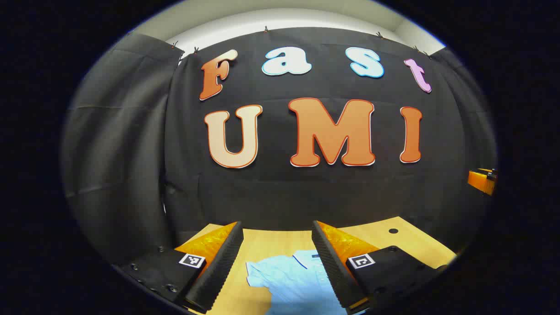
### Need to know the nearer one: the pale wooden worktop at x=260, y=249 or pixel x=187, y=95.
Looks like the pale wooden worktop at x=260, y=249.

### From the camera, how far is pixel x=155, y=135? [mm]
Maybe 541 millimetres.

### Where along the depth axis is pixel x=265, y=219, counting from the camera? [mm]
I'd say 660 millimetres.

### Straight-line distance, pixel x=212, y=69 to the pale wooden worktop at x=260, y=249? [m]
About 1.086 metres.

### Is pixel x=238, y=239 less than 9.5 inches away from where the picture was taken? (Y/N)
Y

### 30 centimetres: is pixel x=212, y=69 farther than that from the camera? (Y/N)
Y

